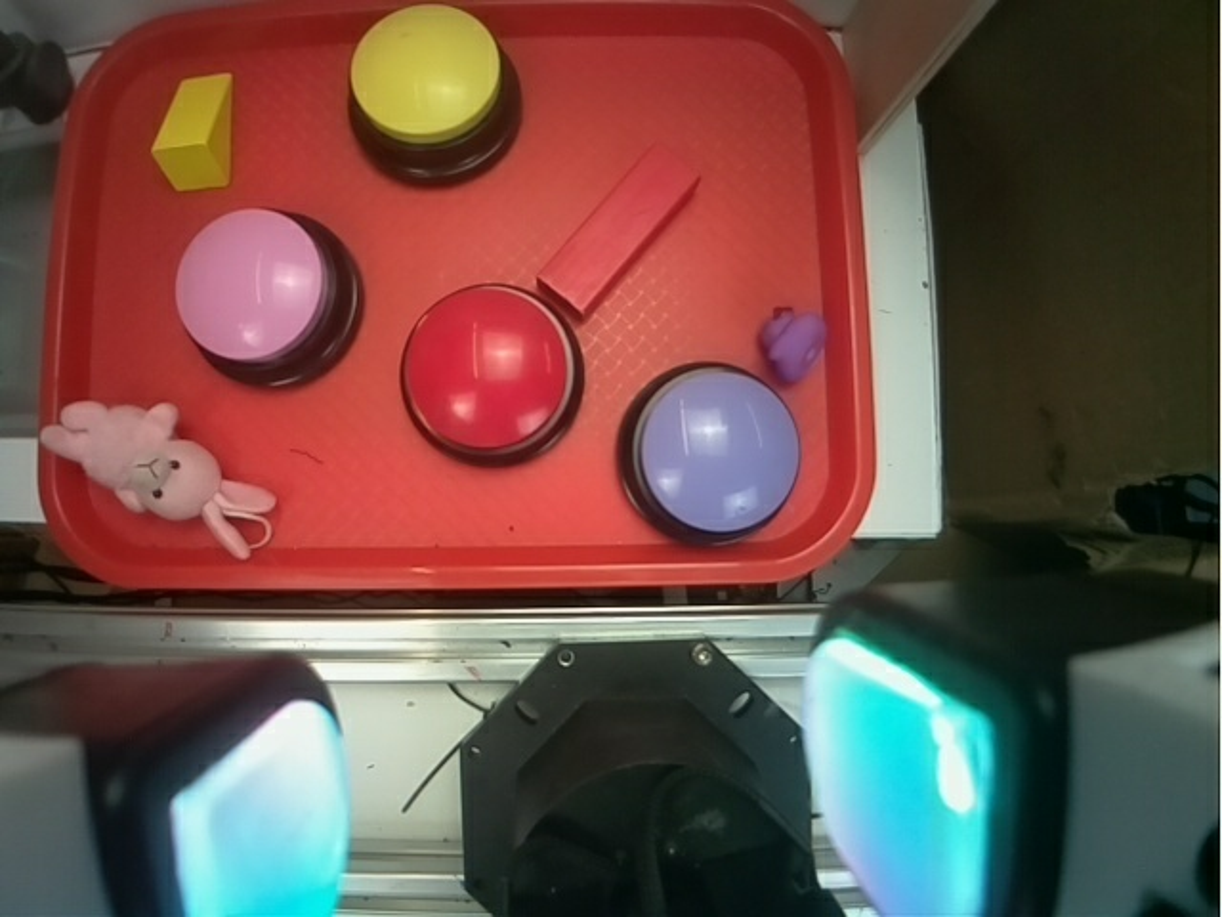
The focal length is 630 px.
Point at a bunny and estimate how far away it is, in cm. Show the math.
Location: (125, 447)
Edges: (137, 510), (188, 441)
Span in the image = √((188 − 137)² + (510 − 441)²) = 86 px
True span ≈ 4.0 cm
Depth = focal length × true span / span in the image = 630 × 4.0 / 86 = 29.3 cm
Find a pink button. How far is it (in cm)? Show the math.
Location: (252, 268)
Edges: (250, 211), (250, 360)
Span in the image = 360 − 211 = 149 px
True span ≈ 6.8 cm
Depth = focal length × true span / span in the image = 630 × 6.8 / 149 = 28.8 cm
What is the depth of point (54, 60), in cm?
30.0
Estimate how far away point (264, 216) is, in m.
0.276
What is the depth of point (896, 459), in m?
0.317
